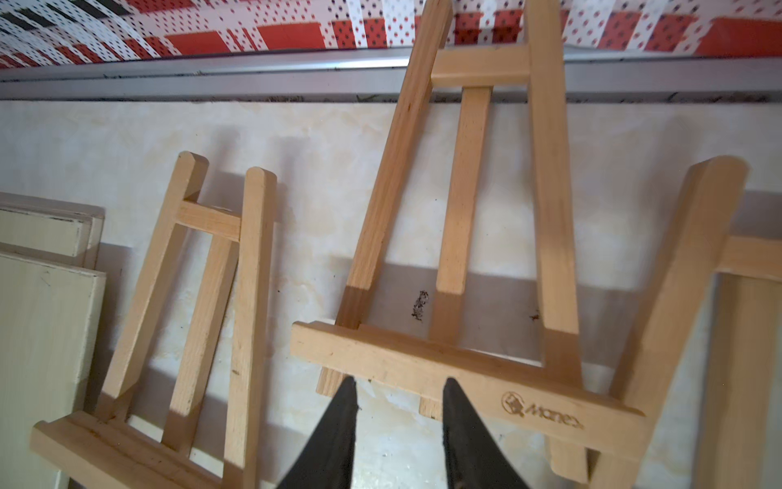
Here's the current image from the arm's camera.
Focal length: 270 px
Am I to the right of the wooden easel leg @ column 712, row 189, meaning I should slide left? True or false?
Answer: False.
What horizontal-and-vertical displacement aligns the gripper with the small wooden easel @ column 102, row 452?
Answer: 219 millimetres left, then 136 millimetres down.
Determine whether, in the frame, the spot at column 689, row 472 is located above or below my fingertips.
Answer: Below.
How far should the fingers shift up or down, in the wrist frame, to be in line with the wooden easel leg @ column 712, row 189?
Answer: 46 millimetres up.
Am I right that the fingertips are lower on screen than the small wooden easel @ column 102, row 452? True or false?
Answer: False.
